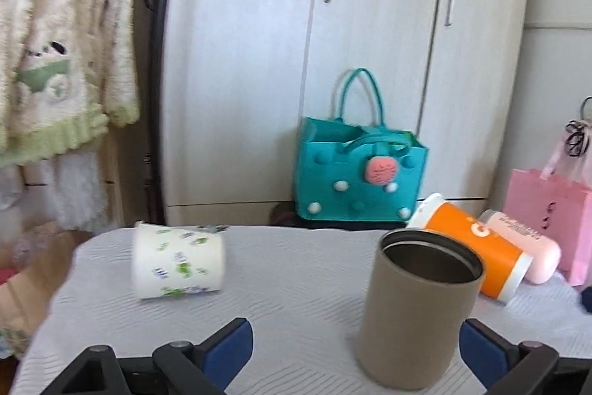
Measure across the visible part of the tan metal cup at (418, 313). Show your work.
True span: about 11.9 cm
Endpoints: (400, 390), (437, 233)
Span in pixels = sqrt((437 - 400)^2 + (390 - 233)^2) = 161 px
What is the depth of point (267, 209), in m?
0.995
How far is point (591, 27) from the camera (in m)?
0.763
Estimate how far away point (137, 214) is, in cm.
110.0
